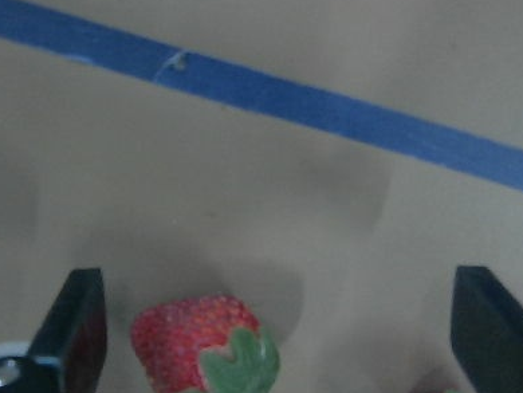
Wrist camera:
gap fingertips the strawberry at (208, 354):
1 inch
